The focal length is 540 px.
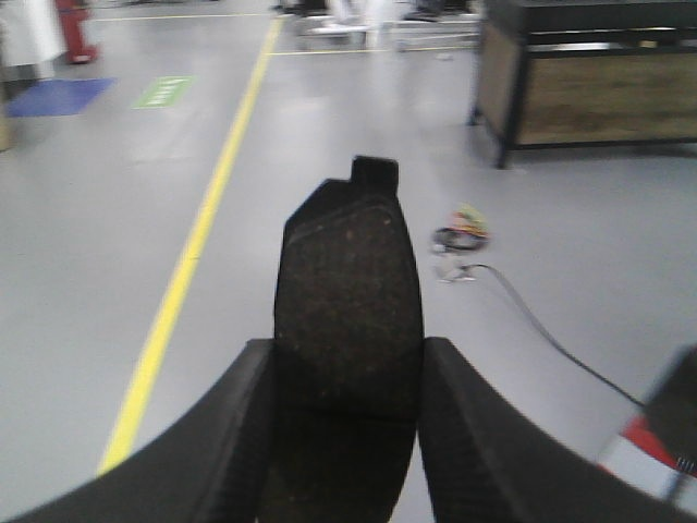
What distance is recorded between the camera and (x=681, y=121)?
2.581 metres

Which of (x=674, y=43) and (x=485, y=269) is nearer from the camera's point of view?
(x=485, y=269)

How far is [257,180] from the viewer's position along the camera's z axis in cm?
260.6

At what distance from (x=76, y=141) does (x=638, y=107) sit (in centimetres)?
297.1

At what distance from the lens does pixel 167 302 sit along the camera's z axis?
181.5 cm

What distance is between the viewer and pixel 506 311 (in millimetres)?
1754

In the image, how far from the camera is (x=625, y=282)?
186.6 cm

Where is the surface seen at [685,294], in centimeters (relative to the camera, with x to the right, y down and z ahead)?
(112.8, 17.0, 180.1)

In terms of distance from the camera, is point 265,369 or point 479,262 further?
point 479,262

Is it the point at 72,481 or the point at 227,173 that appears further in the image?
the point at 227,173

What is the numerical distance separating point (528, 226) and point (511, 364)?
819 millimetres

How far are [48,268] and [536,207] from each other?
1970 millimetres

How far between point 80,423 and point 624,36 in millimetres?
2528

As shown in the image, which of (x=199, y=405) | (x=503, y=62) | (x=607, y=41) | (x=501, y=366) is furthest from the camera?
(x=503, y=62)

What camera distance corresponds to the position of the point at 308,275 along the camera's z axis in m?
0.112

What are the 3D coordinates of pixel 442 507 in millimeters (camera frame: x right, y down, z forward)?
(17, 46, 95)

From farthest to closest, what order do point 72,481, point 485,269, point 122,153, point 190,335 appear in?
1. point 122,153
2. point 485,269
3. point 190,335
4. point 72,481

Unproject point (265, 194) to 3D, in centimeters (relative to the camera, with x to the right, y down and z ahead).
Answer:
(-37.6, -22.8, 248.1)

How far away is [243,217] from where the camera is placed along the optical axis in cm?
229.9

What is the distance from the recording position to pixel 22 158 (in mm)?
2924

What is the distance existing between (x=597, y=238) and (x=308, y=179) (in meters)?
1.295

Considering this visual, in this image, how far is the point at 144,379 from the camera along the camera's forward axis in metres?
1.524

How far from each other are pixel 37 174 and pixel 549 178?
2.529 meters
